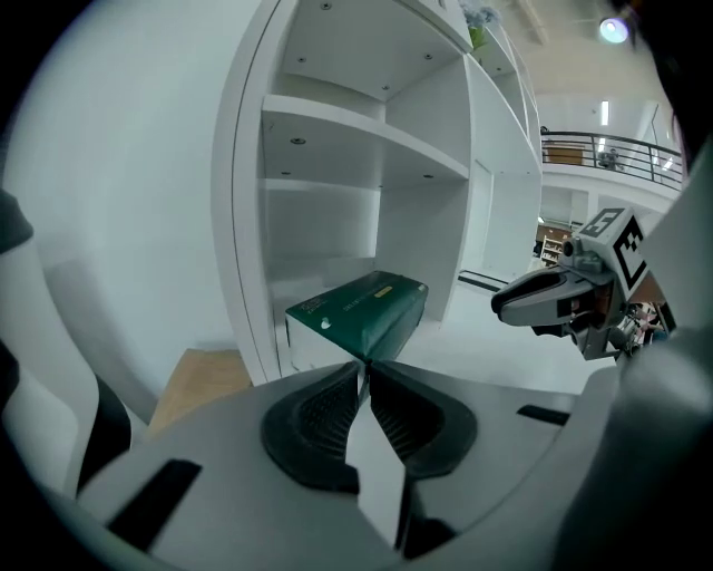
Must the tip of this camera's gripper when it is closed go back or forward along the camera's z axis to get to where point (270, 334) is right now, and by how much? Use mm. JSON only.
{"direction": "forward", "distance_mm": 34}

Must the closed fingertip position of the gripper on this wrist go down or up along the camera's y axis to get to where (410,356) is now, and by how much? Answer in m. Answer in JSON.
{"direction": "down", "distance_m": 0.046}

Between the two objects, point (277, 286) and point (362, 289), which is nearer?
point (362, 289)

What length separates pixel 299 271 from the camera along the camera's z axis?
14.11 inches

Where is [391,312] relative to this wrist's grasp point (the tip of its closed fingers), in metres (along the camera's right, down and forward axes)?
(0.020, -0.028, 0.029)

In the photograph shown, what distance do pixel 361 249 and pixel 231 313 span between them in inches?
13.43

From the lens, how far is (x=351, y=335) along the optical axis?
12.1cm

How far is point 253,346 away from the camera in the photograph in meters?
0.129

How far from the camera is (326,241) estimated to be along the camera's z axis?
37.0cm

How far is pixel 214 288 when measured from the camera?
0.905 feet

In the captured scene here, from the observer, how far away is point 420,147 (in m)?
0.142

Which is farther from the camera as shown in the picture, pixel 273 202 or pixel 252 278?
pixel 273 202

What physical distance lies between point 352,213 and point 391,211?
0.090 m

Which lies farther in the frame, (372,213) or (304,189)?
(372,213)

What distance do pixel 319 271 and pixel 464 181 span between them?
1.074 ft

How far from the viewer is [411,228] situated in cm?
31.0

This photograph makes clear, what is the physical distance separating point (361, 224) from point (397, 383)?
1.223 feet

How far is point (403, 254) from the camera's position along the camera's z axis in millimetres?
340

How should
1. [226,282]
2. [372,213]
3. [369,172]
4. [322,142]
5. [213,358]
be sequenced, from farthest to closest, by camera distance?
[372,213] → [213,358] → [369,172] → [322,142] → [226,282]

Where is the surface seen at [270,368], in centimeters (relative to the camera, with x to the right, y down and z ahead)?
(-8.6, 8.4, 14.3)

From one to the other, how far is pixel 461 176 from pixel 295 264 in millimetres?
339

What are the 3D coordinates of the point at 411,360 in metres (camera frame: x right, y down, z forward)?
(0.070, 0.102, 0.204)

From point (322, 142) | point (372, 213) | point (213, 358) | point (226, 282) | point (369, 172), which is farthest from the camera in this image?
point (372, 213)

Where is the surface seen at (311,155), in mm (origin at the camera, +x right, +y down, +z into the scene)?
(-55, -151, 168)

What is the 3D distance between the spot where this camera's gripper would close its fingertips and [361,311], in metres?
0.041

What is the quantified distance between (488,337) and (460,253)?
161mm

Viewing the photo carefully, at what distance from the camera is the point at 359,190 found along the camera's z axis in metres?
0.364
